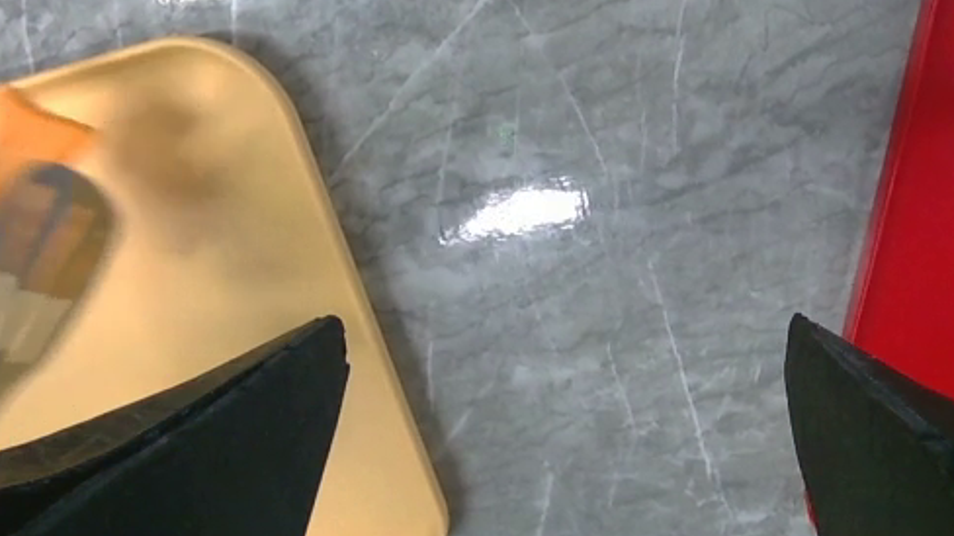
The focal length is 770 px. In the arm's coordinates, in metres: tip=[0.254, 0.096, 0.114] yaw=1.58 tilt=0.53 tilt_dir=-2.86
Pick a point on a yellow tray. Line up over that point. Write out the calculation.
Yellow tray: at (231, 253)
Where the gripper would land: (626, 184)
Error right in the picture ~ -0.140 m
Error up in the picture ~ -0.030 m
Picture right, in the arm's axes = (cos(yaw), sin(yaw)) = (cos(1.58), sin(1.58)) = (-0.009, 1.000)
Picture up, in the arm's axes = (-sin(yaw), cos(yaw)) = (-1.000, -0.009)
Move = error right * picture right + error up * picture up = -0.140 * (-0.009, 1.000) + (-0.030) * (-1.000, -0.009) = (0.031, -0.140) m
New position = tip + move = (0.254, 0.096) + (0.031, -0.140) = (0.285, -0.044) m
Distance to move = sqrt(0.031**2 + (-0.140)**2) = 0.143 m
Lined up already (within 0.02 m)? 0.143 >= 0.02, so no
